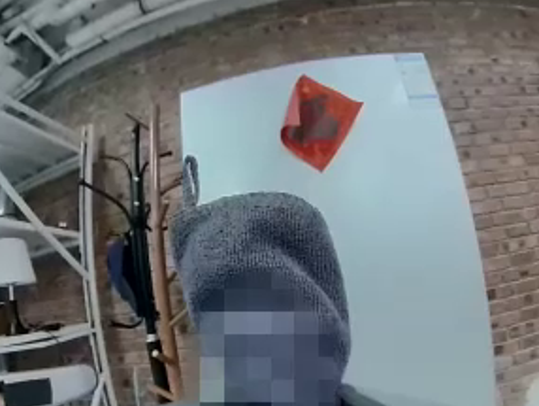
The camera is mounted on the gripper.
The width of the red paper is 4.5 inches.
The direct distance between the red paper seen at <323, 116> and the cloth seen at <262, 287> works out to 18.4 inches.
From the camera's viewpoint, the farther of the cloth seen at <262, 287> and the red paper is the red paper.
